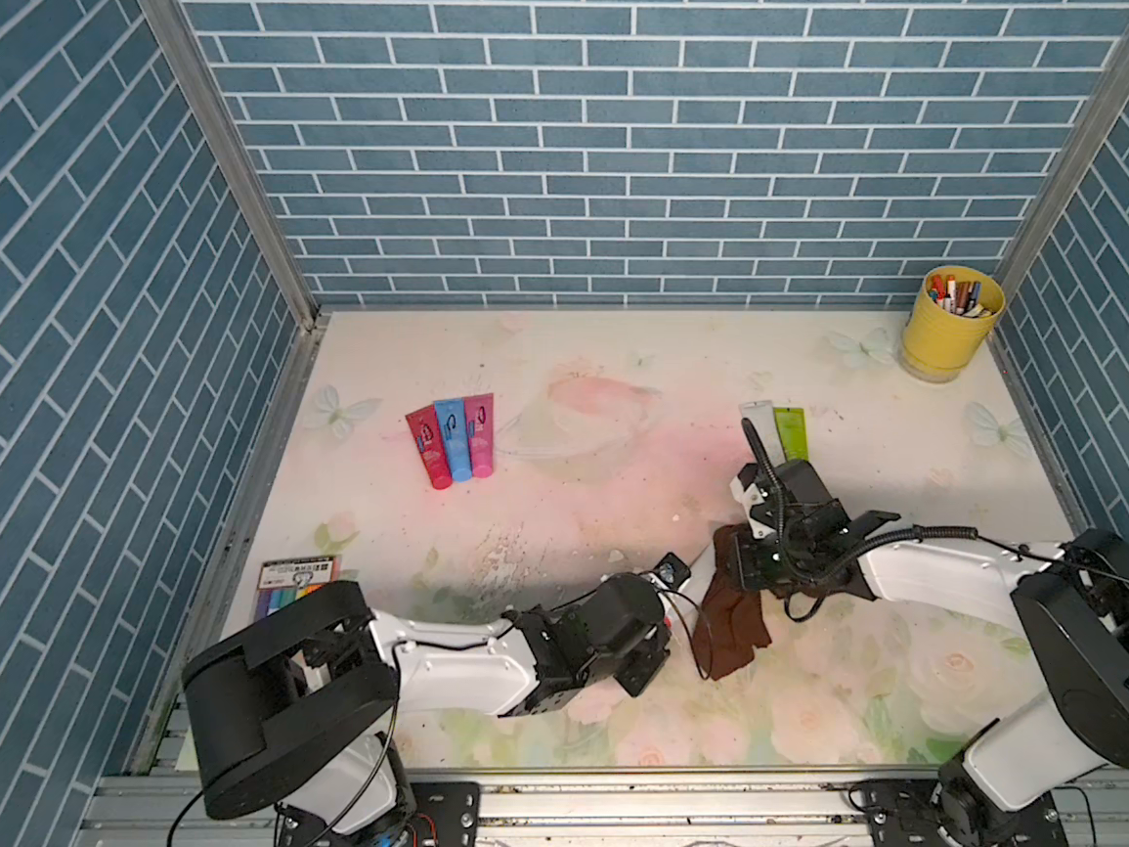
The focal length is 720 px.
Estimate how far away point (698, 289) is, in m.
1.250
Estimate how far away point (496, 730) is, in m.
0.812
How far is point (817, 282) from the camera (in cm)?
123.7
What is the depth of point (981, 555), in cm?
56.1
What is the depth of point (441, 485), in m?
1.003
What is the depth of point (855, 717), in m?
0.827
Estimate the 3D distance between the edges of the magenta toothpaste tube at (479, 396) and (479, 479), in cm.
13.9
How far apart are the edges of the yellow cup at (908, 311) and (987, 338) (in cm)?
11.7
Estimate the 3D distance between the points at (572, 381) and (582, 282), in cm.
19.4
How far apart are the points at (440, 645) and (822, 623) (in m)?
0.535
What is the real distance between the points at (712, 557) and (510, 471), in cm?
30.9
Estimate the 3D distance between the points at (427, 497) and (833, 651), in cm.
56.9
